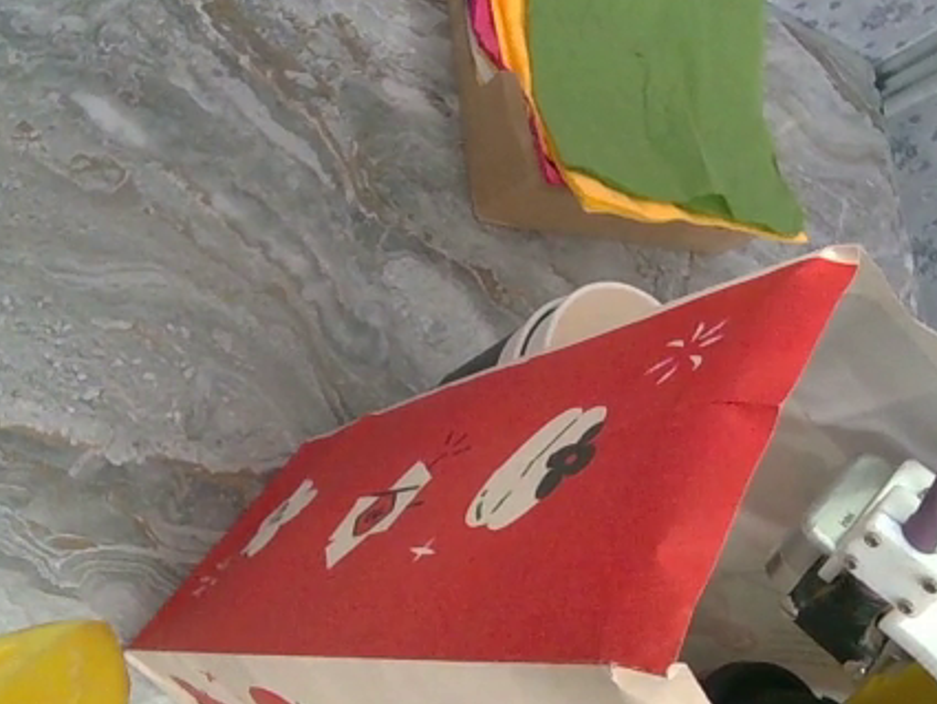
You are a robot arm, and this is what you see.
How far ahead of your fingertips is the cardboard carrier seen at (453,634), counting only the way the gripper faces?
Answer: 5.6 centimeters
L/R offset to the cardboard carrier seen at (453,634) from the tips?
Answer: 1.9 centimeters to the left
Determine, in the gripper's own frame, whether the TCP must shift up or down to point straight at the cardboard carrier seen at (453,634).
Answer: down
